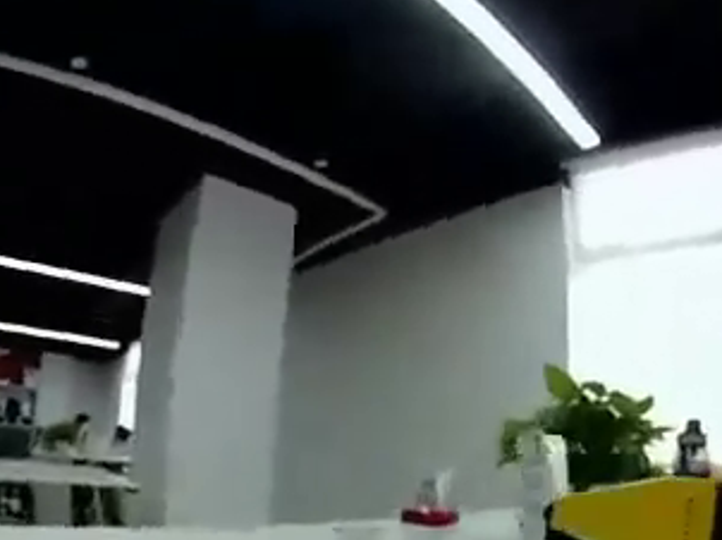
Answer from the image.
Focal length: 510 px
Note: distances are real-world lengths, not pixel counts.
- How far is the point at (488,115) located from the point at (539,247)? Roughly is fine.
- 78 centimetres
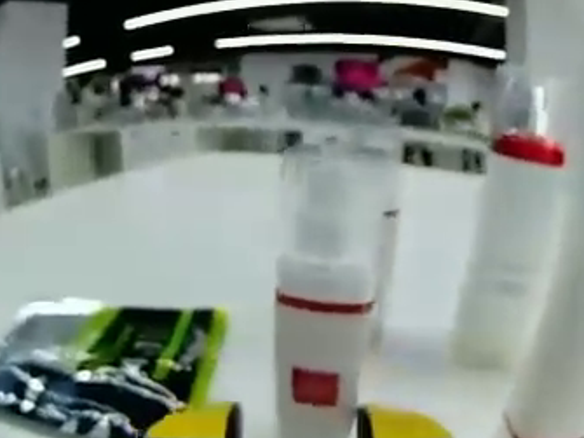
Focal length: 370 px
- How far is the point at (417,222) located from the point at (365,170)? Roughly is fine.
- 39 centimetres
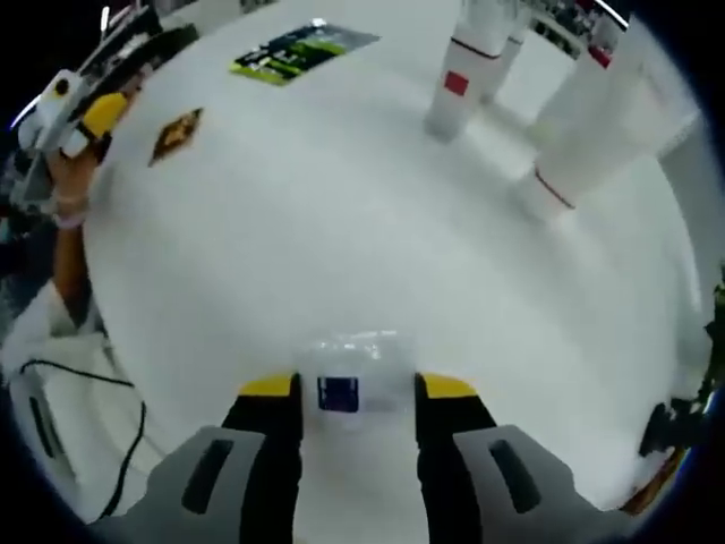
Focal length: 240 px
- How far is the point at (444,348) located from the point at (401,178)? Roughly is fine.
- 11 centimetres
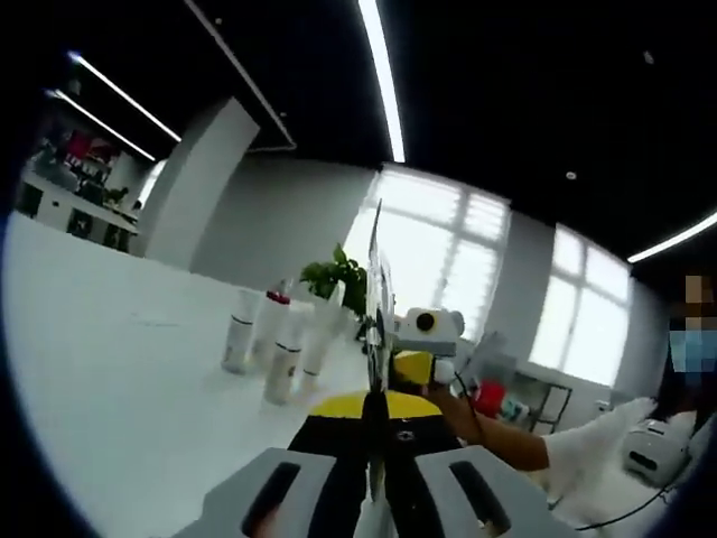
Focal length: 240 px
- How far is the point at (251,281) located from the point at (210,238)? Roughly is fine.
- 121 centimetres
